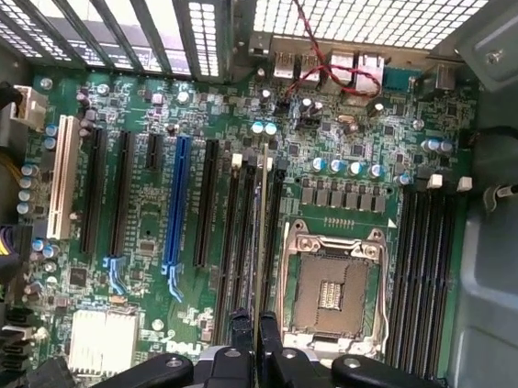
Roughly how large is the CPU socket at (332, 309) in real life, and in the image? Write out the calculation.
Real size ≈ 8.3 cm
Endpoints: (327, 353), (341, 236)
Size in the image = √((341 - 327)² + (353 - 236)²) = 118 px
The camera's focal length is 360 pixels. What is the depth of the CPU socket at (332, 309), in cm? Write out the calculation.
Depth = focal length · real size / size in the image = 360 · 8.3 / 118 = 25.3 cm
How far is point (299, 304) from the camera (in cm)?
25.7
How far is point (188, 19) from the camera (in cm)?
17.9
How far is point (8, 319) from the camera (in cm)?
25.4
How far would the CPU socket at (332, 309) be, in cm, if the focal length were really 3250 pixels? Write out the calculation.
Depth = focal length · real size / size in the image = 3250 · 8.3 / 118 = 228.6 cm
